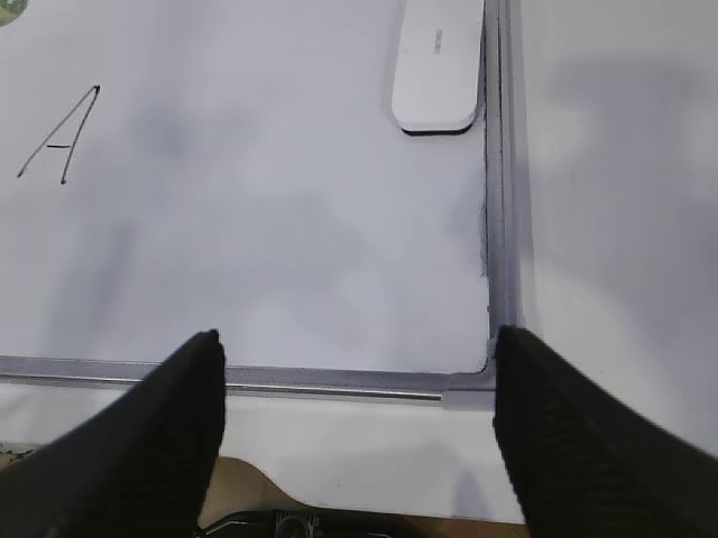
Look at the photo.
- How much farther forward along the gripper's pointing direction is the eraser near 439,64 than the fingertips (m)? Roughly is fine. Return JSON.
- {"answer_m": 0.32}
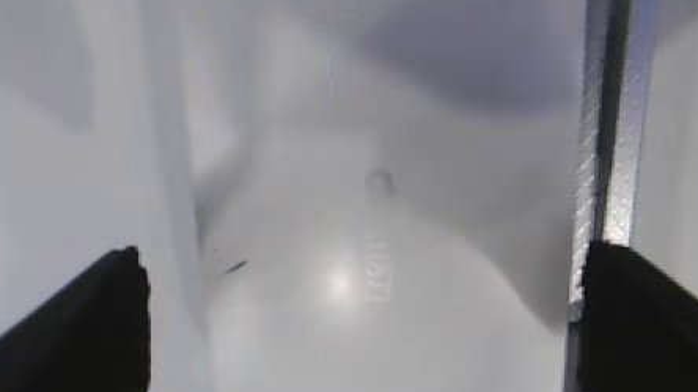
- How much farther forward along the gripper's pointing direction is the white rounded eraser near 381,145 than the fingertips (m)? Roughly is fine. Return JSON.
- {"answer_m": 0.01}
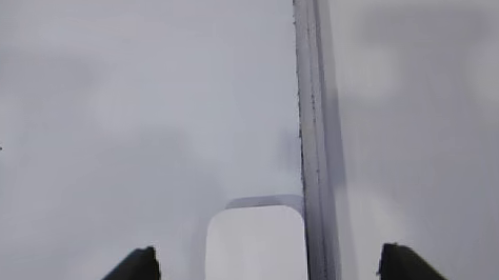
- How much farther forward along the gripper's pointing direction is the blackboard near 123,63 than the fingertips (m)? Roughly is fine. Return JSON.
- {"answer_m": 0.33}
